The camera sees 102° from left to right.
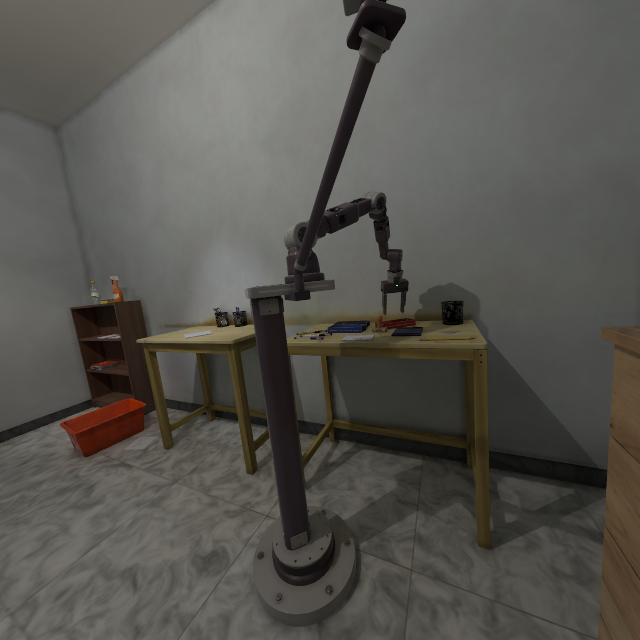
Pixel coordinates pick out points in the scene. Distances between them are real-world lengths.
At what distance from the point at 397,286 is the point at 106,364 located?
277.0 centimetres

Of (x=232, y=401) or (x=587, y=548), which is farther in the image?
(x=232, y=401)

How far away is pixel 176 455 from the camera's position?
161.0 centimetres

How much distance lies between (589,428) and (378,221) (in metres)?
1.24

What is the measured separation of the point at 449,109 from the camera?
1.09 metres

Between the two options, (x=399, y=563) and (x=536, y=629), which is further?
(x=399, y=563)

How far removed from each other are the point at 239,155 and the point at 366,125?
2.625 ft

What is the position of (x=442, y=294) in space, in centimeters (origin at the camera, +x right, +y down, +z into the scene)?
(58.8, -12.2, 122.3)

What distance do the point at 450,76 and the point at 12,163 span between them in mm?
3282

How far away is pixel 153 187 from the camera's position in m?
1.95

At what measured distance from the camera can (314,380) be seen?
1.62m

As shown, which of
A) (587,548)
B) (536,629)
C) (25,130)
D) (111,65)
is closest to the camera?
(536,629)

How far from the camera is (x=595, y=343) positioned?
101.9 centimetres

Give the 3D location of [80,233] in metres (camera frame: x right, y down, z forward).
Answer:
(-2.337, -0.844, 2.486)

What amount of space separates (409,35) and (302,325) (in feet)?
4.75

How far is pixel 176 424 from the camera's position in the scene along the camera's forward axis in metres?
1.74

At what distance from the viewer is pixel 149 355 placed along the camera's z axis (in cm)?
158.9

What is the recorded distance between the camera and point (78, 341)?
242.6cm

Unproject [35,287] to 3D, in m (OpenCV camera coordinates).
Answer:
(-2.467, -0.282, 2.210)

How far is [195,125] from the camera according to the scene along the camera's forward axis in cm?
167.9

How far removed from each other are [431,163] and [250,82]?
115.8 cm

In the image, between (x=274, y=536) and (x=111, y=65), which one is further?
(x=111, y=65)

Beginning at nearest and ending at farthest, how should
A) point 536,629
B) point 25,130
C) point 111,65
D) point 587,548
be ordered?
point 536,629
point 587,548
point 111,65
point 25,130
